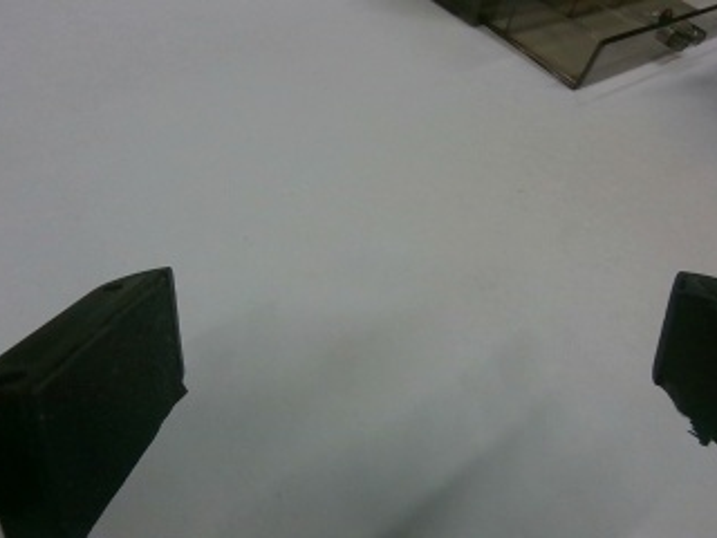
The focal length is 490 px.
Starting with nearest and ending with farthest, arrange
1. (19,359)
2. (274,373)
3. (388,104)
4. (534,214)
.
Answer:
(19,359)
(274,373)
(534,214)
(388,104)

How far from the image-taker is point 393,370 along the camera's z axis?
0.507ft

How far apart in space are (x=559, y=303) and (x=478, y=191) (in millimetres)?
63

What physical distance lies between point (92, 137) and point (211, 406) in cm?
13.3

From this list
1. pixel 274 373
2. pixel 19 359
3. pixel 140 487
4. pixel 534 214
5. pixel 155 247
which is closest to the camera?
pixel 19 359

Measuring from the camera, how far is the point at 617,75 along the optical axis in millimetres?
308

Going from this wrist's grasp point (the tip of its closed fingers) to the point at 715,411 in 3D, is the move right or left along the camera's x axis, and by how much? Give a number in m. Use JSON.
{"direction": "right", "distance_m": 0.044}

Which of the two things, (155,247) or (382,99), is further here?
(382,99)

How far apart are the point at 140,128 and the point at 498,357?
175 mm

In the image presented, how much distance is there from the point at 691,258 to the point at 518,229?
7.8 cm

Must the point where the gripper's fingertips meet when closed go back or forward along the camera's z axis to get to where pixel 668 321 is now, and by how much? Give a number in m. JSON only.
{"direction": "back", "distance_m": 0.030}

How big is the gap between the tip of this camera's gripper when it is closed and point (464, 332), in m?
0.061

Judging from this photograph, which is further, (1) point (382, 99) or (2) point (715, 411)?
(1) point (382, 99)

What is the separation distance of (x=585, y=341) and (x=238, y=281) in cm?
12.5

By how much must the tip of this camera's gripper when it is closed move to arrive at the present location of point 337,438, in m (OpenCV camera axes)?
(-0.019, 0.041, 0.026)

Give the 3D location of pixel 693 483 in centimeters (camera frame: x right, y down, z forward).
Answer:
(10.2, 6.5, 14.4)

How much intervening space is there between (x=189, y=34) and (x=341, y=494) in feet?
0.818

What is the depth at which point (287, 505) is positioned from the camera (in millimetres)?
127

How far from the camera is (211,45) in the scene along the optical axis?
0.863 ft

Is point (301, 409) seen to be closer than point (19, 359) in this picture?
No

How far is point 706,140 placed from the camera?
272 mm

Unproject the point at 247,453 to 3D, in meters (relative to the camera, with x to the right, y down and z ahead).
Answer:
(-0.030, 0.051, 0.133)

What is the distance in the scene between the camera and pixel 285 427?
13.9cm

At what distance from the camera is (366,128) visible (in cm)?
23.4

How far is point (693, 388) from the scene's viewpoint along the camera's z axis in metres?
0.079

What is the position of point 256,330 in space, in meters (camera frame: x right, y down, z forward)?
(-0.033, 0.020, 0.158)

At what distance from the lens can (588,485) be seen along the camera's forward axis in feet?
0.458
